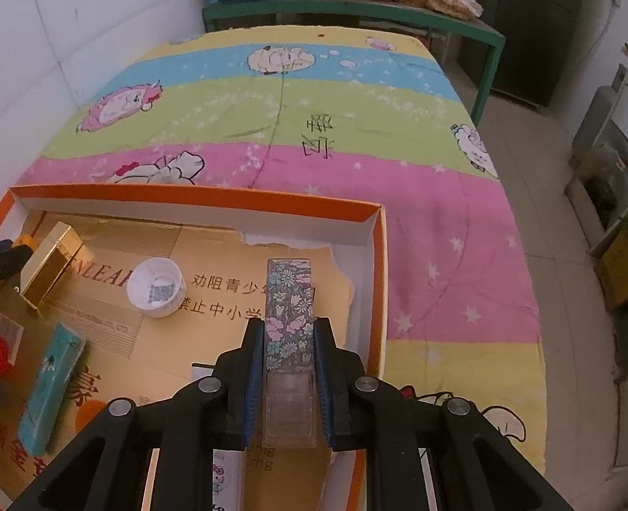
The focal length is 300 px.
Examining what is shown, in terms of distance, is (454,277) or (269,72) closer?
(454,277)

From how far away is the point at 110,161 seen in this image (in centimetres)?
20.8

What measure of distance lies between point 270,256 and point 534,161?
1.462 meters

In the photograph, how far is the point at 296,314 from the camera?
0.392 feet

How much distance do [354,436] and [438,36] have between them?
75.39 inches

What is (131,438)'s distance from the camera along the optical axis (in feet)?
0.179

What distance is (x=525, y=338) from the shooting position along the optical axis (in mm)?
136

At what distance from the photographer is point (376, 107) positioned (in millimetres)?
246

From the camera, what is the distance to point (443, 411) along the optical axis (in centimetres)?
6.9

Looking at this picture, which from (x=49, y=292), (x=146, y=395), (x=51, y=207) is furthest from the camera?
(x=51, y=207)

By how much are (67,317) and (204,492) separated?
147 millimetres

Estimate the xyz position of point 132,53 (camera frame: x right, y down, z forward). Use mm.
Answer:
(-322, -367, 373)

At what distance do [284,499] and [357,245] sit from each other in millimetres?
125

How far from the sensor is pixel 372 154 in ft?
0.684

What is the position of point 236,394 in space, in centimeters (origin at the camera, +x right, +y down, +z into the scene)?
(-2.1, 3.9, 7.5)

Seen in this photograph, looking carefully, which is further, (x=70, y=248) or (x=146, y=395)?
(x=70, y=248)

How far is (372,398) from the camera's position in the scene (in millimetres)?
75

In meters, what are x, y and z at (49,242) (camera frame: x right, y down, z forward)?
(-0.171, -0.008, 0.137)

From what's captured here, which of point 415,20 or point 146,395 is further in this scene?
point 415,20

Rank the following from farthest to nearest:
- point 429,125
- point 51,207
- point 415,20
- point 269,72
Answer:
point 415,20 > point 269,72 > point 429,125 > point 51,207

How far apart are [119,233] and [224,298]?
90 mm

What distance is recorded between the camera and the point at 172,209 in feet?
0.513

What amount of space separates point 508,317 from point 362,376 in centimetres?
11.4
